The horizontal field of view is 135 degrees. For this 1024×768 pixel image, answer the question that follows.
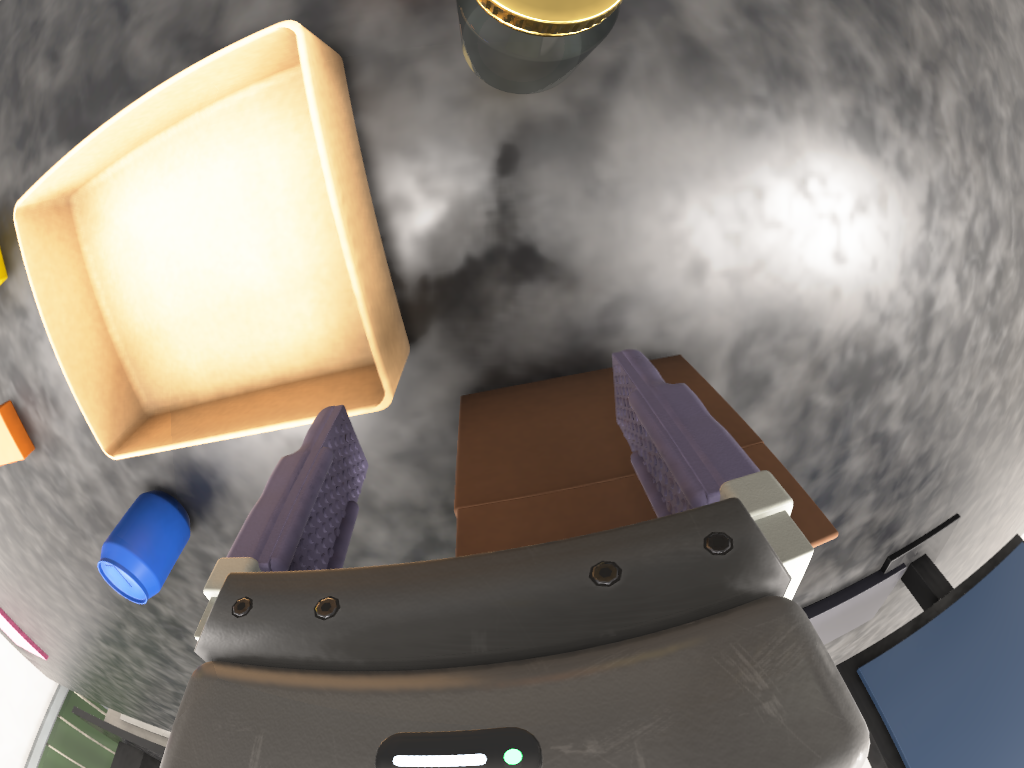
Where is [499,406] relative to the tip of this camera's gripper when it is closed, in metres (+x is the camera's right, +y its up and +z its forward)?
(0.004, -0.002, 0.088)

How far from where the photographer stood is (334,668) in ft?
0.16

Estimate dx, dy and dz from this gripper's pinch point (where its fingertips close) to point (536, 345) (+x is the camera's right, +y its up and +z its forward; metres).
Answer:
(0.025, 0.032, 0.097)

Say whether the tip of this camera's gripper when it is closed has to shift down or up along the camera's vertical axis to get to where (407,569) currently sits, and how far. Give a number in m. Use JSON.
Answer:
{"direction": "down", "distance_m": 0.019}

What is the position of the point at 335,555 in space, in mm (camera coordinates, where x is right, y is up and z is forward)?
(-51, -49, 111)

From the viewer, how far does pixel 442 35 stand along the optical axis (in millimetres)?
168

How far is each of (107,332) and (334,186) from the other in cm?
22.3

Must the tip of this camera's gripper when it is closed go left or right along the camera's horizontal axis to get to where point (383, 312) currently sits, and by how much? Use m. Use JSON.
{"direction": "left", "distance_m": 0.050}

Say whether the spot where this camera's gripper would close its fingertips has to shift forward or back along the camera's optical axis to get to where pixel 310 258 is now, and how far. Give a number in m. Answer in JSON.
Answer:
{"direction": "forward", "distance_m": 0.058}

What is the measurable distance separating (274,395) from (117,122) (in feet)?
0.58

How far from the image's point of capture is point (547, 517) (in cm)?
15.8

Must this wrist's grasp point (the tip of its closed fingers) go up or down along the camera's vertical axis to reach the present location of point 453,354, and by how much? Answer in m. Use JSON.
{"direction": "up", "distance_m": 0.027}

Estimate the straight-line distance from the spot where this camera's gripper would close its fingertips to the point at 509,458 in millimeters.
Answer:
51

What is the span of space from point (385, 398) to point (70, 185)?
0.26 metres

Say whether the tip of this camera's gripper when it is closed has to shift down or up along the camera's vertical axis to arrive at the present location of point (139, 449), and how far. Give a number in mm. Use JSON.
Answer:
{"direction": "down", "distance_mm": 30}

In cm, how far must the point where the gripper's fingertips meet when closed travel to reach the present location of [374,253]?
10.1

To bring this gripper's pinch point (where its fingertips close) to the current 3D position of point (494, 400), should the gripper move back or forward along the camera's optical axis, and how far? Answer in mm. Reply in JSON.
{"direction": "forward", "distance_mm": 95}

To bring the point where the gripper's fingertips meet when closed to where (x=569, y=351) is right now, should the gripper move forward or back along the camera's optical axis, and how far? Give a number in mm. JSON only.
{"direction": "forward", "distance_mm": 100}

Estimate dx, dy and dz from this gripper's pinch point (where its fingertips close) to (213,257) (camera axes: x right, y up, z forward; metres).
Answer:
(-0.162, 0.083, 0.051)

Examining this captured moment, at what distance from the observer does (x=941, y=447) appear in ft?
1.12
